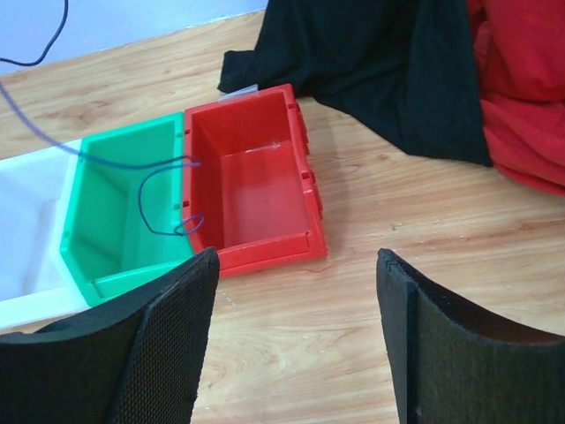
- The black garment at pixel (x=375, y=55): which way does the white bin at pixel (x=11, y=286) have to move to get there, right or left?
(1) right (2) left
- (1)
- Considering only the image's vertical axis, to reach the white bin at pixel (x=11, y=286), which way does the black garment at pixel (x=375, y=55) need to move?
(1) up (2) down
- (2)
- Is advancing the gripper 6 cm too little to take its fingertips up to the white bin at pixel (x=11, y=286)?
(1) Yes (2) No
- (1)
